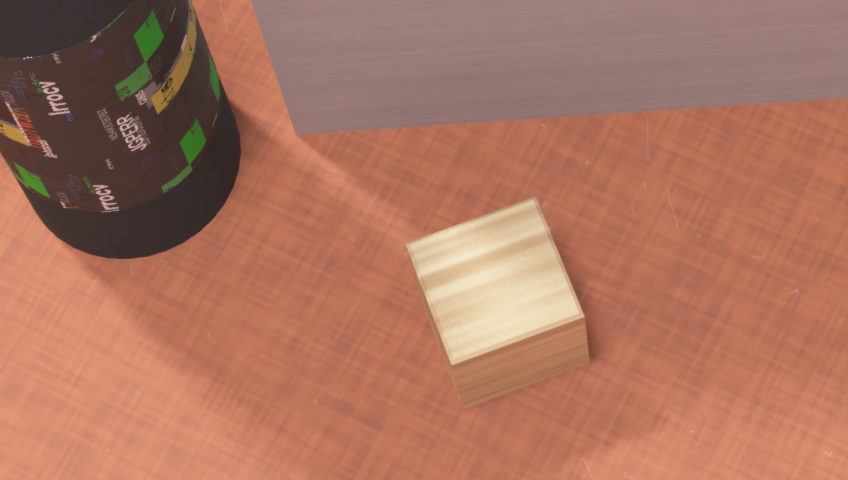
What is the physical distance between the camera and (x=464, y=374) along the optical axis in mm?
824

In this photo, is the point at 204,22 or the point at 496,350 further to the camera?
the point at 204,22

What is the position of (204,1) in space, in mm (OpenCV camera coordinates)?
(-77, -84, 922)

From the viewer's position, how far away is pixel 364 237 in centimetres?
88.0

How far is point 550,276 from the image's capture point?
0.820m

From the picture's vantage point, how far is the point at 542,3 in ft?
2.675

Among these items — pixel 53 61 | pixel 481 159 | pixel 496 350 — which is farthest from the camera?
pixel 481 159

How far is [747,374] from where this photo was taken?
848 mm

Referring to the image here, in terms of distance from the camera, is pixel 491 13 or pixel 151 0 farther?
pixel 491 13

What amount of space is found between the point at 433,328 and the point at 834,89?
158 millimetres

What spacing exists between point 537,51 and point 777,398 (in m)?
0.136

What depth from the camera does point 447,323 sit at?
81.7 centimetres

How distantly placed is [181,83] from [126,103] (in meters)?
0.027

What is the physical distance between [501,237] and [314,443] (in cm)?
9.4

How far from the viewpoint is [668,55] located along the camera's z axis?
85.0 cm

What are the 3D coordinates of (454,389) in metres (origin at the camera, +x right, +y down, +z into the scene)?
(0.010, 0.049, 0.856)

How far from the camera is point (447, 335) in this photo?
816mm
